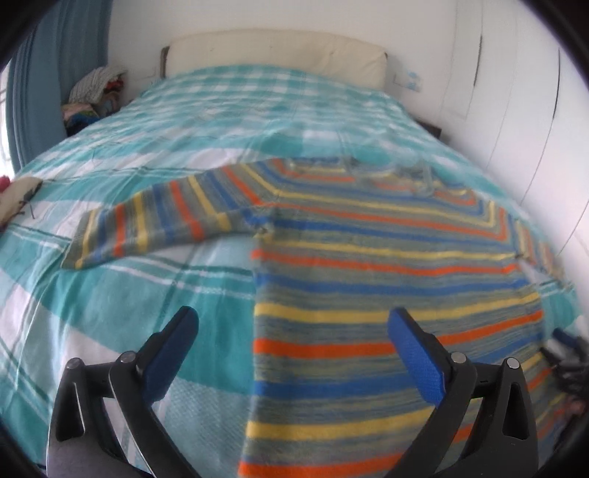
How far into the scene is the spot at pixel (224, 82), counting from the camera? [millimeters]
1063 millimeters.
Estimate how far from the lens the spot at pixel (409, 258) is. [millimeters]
201 millimeters.
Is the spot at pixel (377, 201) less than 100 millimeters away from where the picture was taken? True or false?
False.
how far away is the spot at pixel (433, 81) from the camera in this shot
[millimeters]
1252 millimeters.
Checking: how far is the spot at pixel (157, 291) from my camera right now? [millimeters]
155 millimeters.
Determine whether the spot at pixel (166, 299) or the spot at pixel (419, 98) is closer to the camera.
The spot at pixel (166, 299).
